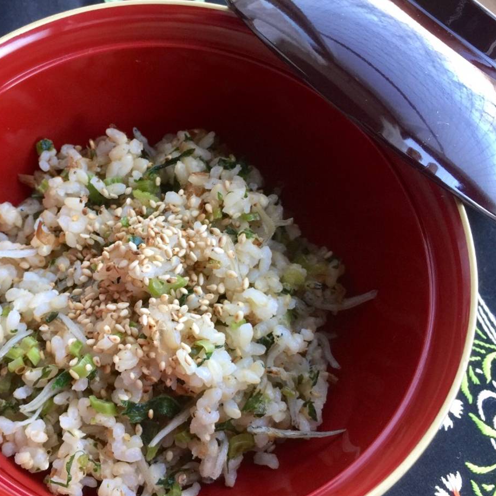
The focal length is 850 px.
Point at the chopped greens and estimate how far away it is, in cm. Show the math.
Pixel: (154, 404)
Opposite edges: (122, 413), (179, 405)
Apparent size = √((179 − 122)² + (413 − 405)²) = 58 px
True size ≈ 1.5 cm
Distance = focal length × true size / apparent size = 850 × 1.5 / 58 = 22.0 cm
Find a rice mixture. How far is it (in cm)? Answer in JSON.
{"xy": [141, 319], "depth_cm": 20.8}
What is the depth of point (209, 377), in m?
0.203
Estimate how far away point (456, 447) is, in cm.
24.2
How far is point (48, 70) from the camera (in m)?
0.220
